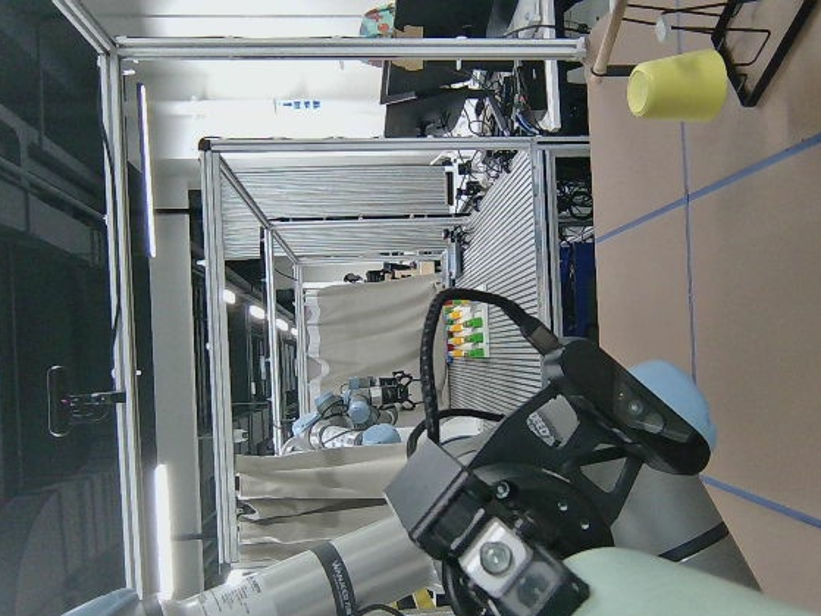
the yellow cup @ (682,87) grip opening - 65 millimetres.
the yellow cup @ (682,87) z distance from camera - 717 millimetres.
